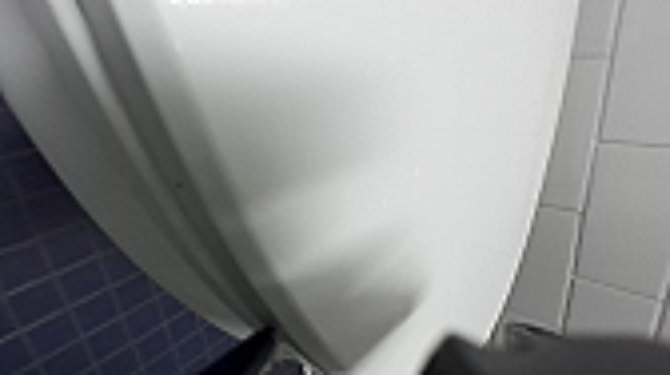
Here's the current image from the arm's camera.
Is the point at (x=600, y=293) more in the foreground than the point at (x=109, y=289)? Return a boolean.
true

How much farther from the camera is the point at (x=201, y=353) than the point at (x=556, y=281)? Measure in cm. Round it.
Around 23 cm, I think.

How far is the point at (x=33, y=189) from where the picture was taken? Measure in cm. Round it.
45 cm.

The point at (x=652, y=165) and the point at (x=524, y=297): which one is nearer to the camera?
Looks like the point at (x=652, y=165).

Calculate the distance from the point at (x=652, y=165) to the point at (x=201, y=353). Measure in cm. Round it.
About 74 cm.

